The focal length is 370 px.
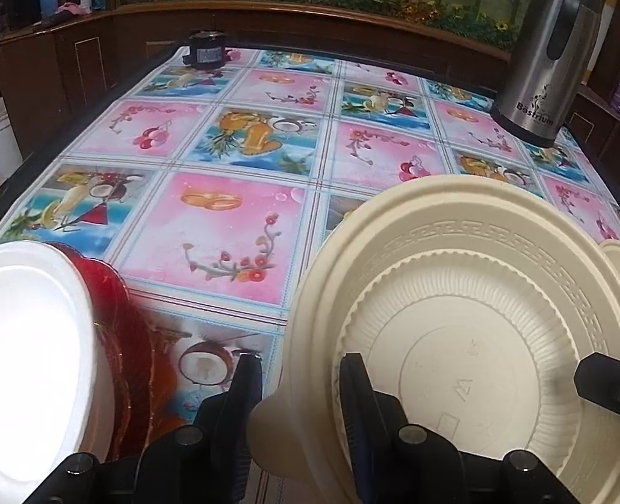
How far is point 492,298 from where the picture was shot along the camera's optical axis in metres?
0.15

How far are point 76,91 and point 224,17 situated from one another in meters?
0.67

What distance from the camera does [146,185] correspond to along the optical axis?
0.32 meters

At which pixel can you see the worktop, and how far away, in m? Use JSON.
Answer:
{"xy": [221, 229], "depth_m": 0.288}

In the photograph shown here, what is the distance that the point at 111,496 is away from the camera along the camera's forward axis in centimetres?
6.1

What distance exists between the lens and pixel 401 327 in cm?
14.6

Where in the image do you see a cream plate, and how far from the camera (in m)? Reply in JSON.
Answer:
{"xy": [486, 356], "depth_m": 0.143}

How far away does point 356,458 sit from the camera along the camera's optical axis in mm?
79

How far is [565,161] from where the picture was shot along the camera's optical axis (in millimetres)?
491

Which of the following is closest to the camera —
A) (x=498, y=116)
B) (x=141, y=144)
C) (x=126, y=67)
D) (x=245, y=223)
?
(x=245, y=223)

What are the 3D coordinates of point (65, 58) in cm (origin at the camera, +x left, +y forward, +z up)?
(92.7, 105.8, 76.2)

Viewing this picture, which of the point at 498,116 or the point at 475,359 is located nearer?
the point at 475,359

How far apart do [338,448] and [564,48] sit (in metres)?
0.57

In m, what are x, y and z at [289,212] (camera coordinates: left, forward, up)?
(0.017, 0.309, 0.033)

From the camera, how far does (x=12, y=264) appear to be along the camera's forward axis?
0.14m

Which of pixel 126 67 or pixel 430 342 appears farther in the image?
pixel 126 67

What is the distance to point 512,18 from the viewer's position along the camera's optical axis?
104.5 centimetres

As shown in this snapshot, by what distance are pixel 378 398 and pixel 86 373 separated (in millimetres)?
94

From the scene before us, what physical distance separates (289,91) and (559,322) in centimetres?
45.2
